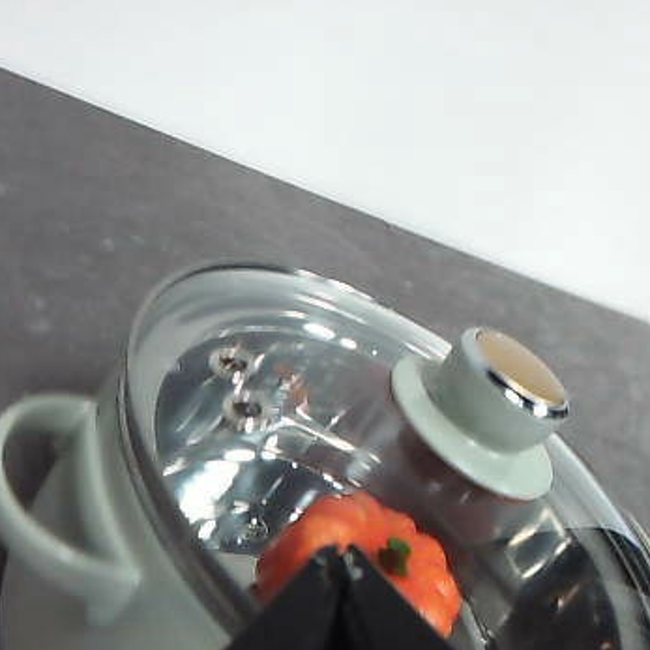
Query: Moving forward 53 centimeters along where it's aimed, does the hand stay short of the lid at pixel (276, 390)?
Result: No.
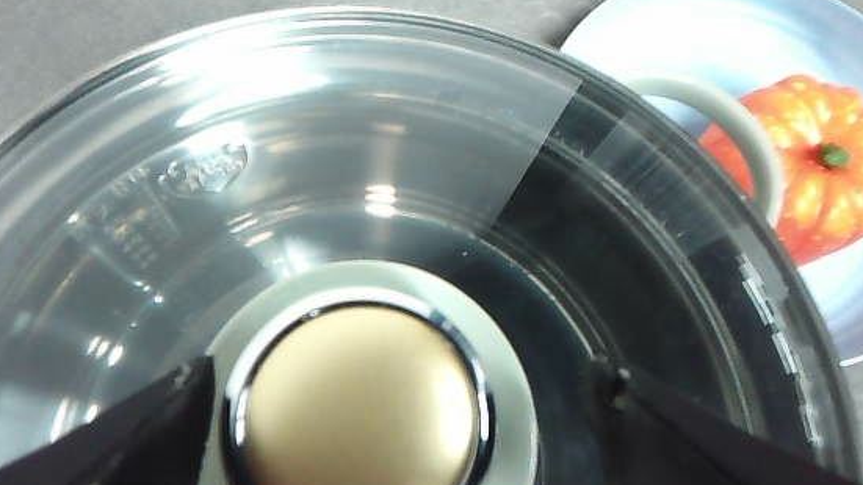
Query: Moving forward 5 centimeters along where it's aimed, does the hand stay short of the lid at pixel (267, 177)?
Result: Yes.
